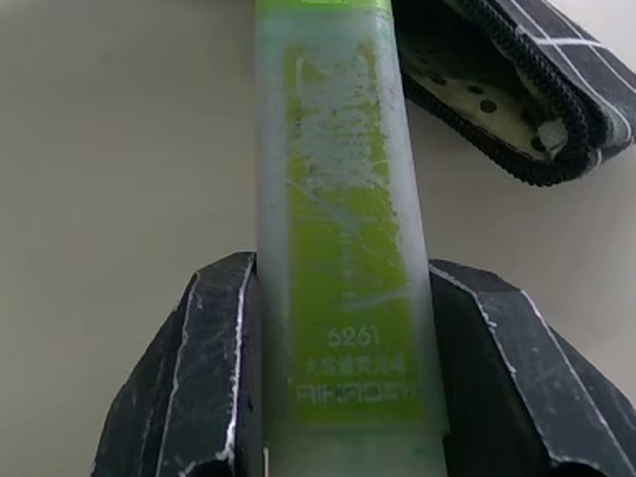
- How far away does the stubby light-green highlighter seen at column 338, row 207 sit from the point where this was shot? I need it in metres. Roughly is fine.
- 0.09 metres from the camera.
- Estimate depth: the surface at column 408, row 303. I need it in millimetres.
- Maybe 85 millimetres.
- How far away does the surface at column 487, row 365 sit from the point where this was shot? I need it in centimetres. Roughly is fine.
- 7 centimetres or so.
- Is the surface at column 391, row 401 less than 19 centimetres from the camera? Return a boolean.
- true
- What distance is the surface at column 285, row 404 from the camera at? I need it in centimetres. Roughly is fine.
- That's 8 centimetres.
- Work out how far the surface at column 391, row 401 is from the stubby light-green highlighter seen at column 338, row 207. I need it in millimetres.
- Roughly 27 millimetres in a straight line.
